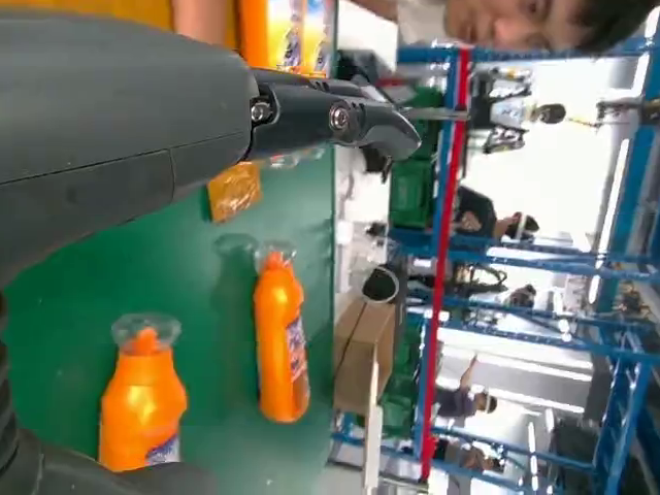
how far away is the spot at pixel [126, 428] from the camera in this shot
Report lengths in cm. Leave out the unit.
37.0

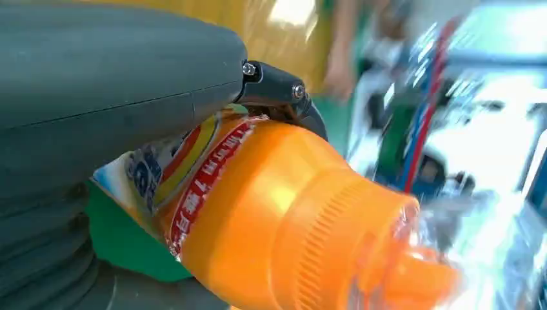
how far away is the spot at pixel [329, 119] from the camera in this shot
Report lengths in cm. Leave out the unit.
70.1

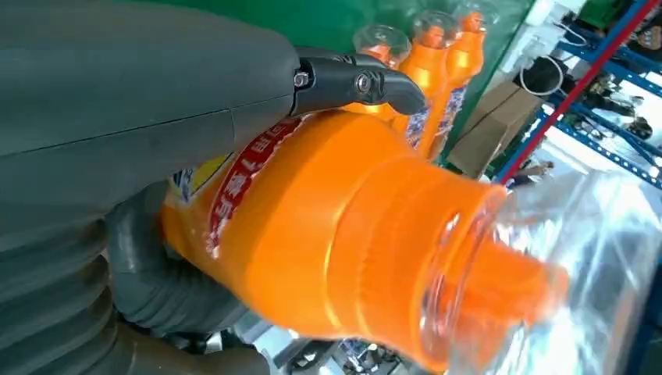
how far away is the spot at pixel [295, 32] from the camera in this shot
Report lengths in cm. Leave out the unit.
30.4

